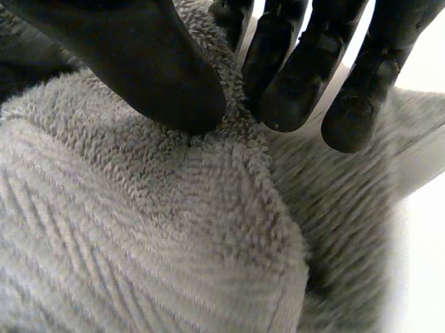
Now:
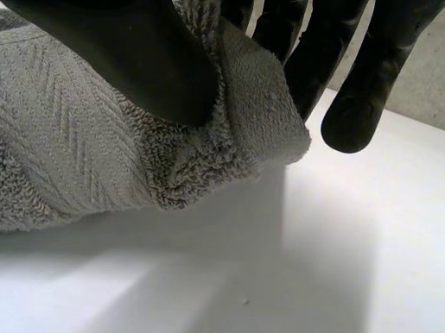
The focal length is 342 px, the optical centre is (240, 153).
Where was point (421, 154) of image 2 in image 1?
out of view
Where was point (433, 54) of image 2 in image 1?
out of view
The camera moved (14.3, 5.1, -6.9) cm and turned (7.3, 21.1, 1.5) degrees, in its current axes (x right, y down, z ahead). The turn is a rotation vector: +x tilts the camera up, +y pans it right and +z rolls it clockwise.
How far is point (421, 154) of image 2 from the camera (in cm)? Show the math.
Match in image 1: out of view, so can't triangulate
Estimated depth: about 46.4 cm
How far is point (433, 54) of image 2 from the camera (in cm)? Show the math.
Match in image 1: out of view, so can't triangulate
Estimated depth: about 56.4 cm
